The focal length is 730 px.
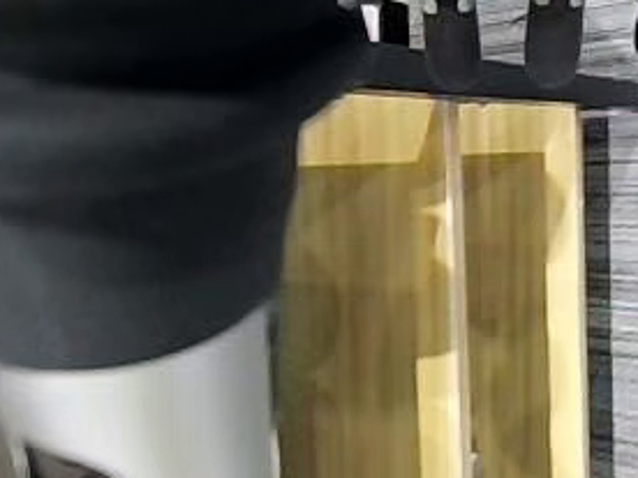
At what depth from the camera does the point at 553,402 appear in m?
0.591

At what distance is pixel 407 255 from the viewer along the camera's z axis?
0.439 m

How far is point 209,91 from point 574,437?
0.611 m

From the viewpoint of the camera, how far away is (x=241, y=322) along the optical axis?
67 mm

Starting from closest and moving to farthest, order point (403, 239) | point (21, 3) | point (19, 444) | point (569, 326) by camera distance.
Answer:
point (21, 3) < point (19, 444) < point (403, 239) < point (569, 326)

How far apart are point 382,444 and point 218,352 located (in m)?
0.423

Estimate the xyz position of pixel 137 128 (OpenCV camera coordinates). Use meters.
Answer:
(-0.012, -0.008, 0.051)

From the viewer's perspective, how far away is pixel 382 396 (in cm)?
46.4

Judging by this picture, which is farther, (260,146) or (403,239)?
(403,239)

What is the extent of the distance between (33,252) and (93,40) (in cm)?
1.7

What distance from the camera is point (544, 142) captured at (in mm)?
564

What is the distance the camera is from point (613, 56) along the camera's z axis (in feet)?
2.026

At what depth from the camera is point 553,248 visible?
57.6 centimetres

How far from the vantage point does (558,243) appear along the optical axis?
0.575 meters

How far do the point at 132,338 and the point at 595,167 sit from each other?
0.645 metres

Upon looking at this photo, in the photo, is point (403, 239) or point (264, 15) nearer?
point (264, 15)

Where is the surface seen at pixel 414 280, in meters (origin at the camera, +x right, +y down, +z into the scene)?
(0.059, 0.025, 0.438)

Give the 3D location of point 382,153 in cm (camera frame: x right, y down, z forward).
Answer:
(3.9, -5.3, 44.0)

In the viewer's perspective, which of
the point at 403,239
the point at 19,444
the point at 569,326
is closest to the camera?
the point at 19,444

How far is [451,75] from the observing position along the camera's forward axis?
187 mm

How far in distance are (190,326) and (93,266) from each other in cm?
1.0

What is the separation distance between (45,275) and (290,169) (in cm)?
2.4

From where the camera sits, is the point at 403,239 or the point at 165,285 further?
the point at 403,239
